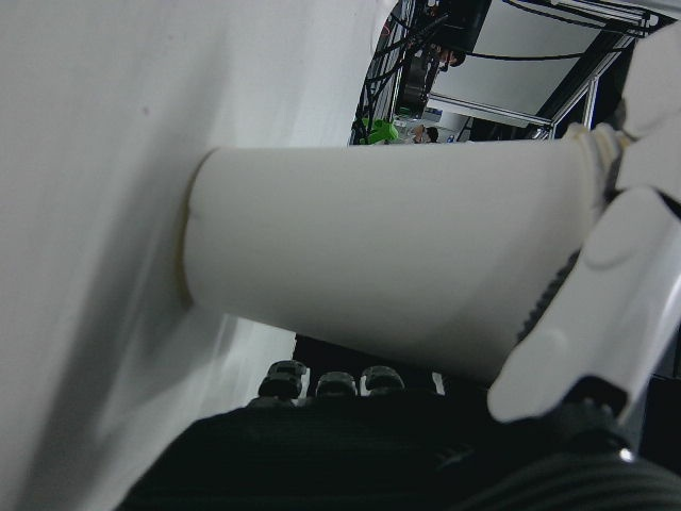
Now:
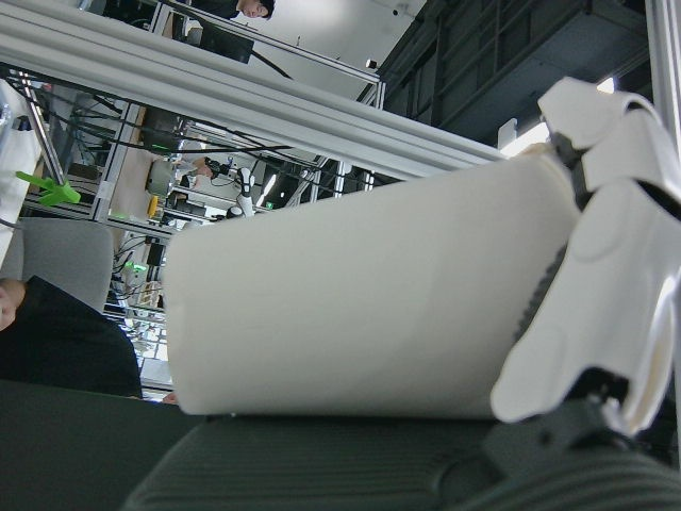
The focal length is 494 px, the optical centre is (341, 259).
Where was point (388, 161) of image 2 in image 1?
out of view
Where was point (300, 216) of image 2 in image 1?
moved
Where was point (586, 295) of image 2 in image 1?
moved
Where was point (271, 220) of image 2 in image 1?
moved
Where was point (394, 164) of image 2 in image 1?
out of view
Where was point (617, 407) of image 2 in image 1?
on the gripper
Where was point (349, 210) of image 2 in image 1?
moved
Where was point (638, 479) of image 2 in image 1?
on the gripper
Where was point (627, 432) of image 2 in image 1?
on the gripper
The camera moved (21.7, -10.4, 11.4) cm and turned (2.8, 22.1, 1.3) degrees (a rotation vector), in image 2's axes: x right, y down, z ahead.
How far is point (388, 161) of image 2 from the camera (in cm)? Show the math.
Same point in image 1: out of view, so can't triangulate
Depth by eye: about 54.0 cm
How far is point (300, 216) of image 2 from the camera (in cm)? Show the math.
Same point in image 1: it moved, so can't triangulate
Depth by eye: about 12.1 cm
